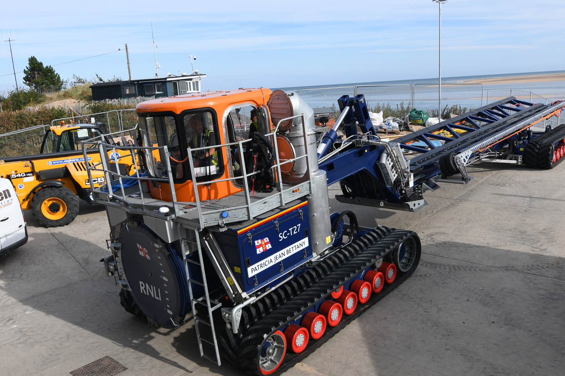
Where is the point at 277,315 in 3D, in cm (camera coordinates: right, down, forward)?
(-7, 162, 574)

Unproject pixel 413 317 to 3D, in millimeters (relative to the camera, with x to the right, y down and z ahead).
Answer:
(1950, 1925, 6677)

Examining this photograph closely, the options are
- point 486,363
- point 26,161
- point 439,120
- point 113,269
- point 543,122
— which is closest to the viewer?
point 486,363

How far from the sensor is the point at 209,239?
18.3 feet

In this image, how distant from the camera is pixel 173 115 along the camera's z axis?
5.46 m

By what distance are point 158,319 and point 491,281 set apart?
5.40m

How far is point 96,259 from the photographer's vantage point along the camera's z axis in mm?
9860

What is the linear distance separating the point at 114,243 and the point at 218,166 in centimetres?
214

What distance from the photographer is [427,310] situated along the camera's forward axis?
6842 mm

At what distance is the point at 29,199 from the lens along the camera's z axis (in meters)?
12.2

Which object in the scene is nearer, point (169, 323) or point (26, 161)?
point (169, 323)

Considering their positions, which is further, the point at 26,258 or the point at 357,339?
the point at 26,258

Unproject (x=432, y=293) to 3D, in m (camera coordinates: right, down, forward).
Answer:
(2.45, 1.72, 7.33)

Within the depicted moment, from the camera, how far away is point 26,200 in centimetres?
1221

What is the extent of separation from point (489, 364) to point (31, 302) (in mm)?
7520

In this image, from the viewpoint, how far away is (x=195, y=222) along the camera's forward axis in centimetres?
515

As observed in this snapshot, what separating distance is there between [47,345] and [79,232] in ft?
17.6

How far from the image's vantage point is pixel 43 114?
2355 cm

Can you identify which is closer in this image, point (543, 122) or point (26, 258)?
point (26, 258)

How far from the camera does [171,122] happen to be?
18.2 feet

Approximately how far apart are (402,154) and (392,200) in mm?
991

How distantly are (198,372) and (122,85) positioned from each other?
998 inches

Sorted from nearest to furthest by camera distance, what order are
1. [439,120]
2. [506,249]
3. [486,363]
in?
[486,363] → [506,249] → [439,120]
